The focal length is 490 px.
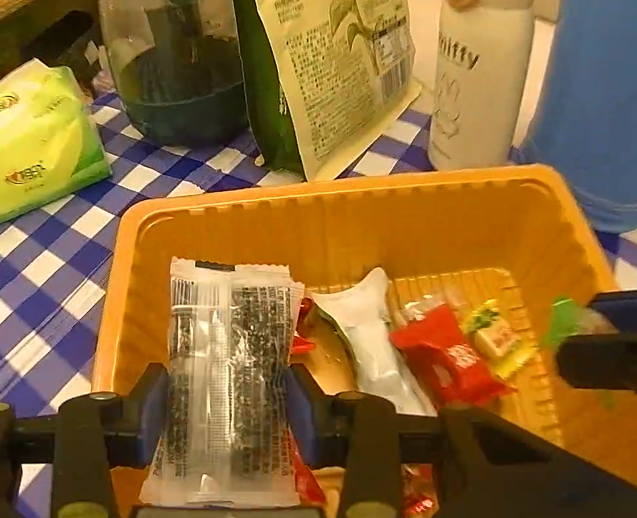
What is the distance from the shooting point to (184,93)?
1.167 ft

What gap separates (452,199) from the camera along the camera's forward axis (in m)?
0.29

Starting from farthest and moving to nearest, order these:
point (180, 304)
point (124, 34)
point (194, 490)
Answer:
1. point (124, 34)
2. point (180, 304)
3. point (194, 490)

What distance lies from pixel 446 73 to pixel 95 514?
33.2 centimetres

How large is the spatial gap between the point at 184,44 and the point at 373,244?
0.20 m

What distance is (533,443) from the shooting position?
3.15 inches

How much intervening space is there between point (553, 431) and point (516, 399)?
31 mm

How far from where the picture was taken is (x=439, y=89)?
1.099 feet

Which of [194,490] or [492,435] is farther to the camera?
[194,490]

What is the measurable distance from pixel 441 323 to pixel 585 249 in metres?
0.10

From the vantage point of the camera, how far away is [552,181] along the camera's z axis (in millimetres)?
282

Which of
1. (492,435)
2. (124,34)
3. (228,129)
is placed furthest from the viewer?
(228,129)

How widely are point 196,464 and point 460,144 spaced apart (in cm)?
29.8

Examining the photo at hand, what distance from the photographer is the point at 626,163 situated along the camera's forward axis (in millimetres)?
306

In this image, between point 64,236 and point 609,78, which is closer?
point 609,78

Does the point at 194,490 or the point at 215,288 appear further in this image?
the point at 215,288

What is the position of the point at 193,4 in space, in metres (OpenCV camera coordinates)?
(-0.082, -0.182, 0.308)

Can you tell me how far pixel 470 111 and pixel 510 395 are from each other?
19.0 centimetres

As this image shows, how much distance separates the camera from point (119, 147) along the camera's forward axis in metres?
0.42

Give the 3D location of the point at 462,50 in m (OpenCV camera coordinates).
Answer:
(0.100, -0.134, 0.295)

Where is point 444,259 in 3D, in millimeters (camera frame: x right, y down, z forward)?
(83, 0, 314)

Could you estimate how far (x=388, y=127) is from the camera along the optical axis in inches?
16.72

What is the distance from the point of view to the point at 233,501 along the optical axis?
132mm
